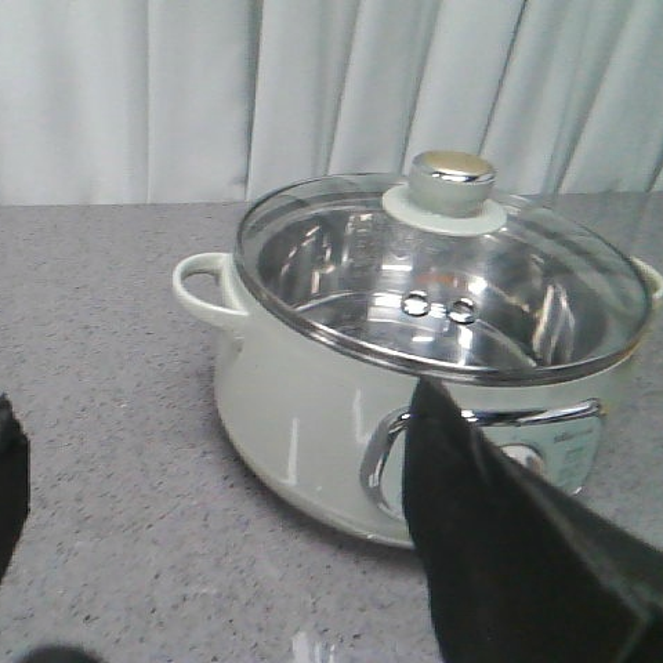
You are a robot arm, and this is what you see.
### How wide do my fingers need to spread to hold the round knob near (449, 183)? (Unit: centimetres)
4.3 centimetres

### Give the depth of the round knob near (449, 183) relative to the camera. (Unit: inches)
14.3 inches

